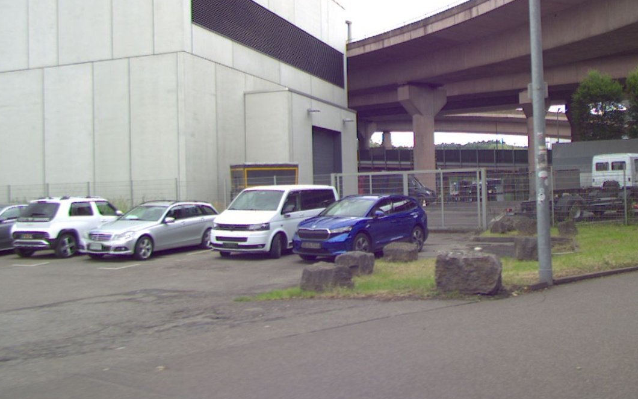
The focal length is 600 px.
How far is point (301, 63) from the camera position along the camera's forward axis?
1648 inches

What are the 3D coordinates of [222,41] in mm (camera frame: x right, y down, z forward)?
(-5110, -8219, 32444)

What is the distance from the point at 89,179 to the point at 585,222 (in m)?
23.8

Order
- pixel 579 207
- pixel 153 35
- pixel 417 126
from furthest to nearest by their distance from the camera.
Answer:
pixel 417 126
pixel 153 35
pixel 579 207

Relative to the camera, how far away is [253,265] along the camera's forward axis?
14.3m

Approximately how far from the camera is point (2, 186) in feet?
111

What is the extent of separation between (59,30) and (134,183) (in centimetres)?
912

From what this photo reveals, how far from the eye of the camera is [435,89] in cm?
5470

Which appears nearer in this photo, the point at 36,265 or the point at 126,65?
the point at 36,265

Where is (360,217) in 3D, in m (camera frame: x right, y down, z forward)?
(1.05, 0.42, 14.80)

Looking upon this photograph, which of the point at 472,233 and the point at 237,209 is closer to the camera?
the point at 237,209

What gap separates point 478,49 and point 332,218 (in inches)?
1317

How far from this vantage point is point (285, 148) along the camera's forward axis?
3351cm

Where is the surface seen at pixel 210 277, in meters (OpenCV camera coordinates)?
(-2.20, 1.53, 12.68)

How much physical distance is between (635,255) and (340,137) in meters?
32.2

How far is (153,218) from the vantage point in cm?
1680

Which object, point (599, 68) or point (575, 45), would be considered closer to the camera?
point (575, 45)

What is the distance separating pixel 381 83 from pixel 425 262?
44455 mm

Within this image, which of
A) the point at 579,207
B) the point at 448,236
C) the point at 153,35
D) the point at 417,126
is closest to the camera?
the point at 448,236

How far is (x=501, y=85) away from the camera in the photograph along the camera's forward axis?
67187 millimetres

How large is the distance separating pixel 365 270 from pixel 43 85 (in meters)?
26.6

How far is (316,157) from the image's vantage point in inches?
1508

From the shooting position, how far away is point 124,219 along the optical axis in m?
16.8
